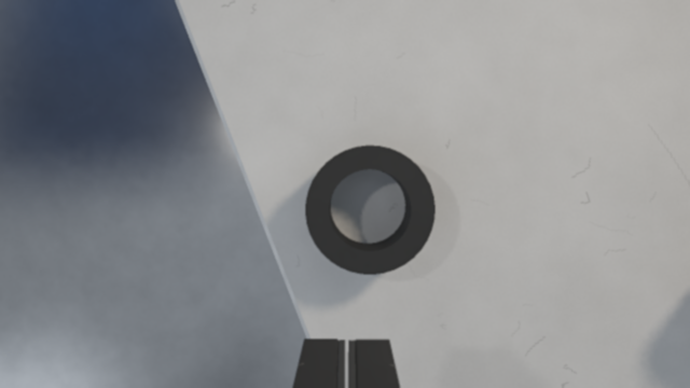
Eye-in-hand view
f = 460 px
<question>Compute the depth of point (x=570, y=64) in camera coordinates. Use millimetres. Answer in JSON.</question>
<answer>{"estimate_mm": 194}</answer>
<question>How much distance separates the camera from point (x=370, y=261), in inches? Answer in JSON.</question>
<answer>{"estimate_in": 7.1}</answer>
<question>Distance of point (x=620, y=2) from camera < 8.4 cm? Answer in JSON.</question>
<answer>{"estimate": false}</answer>
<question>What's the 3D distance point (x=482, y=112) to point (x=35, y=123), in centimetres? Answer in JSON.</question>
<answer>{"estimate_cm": 99.6}</answer>
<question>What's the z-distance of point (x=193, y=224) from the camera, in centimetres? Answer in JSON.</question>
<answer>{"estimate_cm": 93.1}</answer>
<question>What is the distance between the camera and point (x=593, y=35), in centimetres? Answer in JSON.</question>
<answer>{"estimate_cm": 19.4}</answer>
